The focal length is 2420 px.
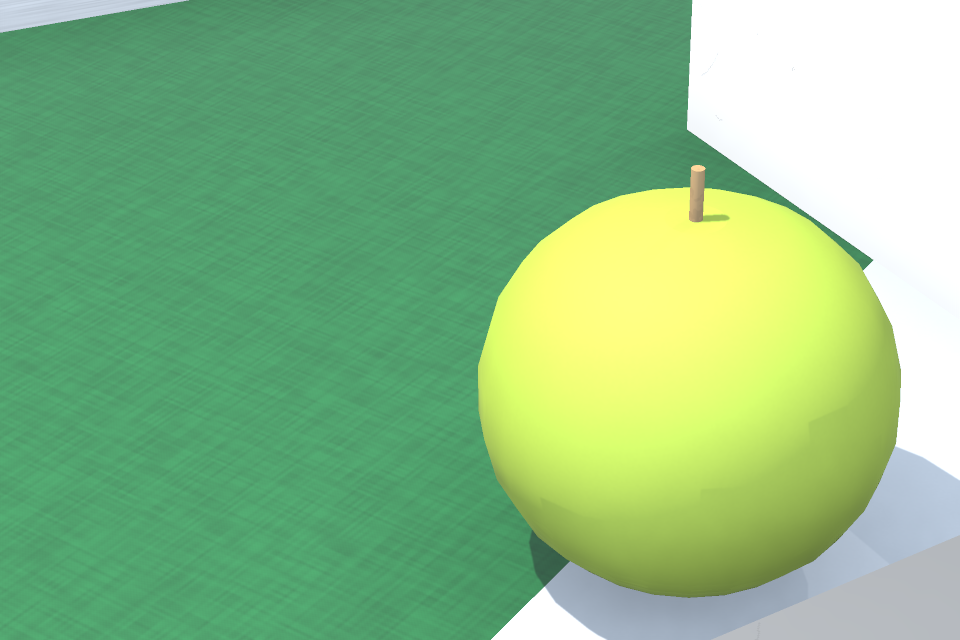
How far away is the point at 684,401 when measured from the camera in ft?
1.353

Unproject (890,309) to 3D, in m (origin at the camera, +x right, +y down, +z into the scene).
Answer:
(0.093, -0.002, 0.547)

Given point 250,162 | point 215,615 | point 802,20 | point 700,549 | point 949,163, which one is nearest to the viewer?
point 700,549

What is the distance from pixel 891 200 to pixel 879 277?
1.8 cm

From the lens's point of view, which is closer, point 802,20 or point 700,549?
point 700,549

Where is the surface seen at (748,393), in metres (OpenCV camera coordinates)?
(0.046, 0.013, 0.413)

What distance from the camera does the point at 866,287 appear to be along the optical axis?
0.437 m

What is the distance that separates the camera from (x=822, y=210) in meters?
0.580

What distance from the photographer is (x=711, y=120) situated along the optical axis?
0.614 meters

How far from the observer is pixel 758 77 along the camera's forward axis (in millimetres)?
590

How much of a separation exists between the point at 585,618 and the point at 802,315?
74mm

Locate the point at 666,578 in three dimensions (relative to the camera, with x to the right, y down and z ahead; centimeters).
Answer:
(3.3, 4.6, 43.2)

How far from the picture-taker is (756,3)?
1.910 ft

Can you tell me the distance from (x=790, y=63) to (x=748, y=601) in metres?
0.168

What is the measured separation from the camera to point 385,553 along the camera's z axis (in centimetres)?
46.9

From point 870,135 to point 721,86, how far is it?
61 millimetres

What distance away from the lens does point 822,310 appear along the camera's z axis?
0.422 meters

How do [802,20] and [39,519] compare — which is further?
[802,20]

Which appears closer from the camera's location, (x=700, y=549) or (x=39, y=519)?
(x=700, y=549)

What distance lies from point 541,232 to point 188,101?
0.386 feet

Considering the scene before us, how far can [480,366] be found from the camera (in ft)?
1.468

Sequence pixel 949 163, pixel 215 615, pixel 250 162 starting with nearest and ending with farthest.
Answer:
pixel 215 615 < pixel 949 163 < pixel 250 162

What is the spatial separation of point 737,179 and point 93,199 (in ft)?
0.522
